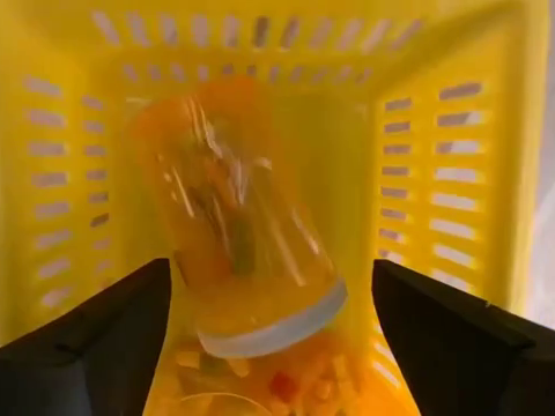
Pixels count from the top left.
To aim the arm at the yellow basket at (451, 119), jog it 44 mm to the right and 43 mm up.
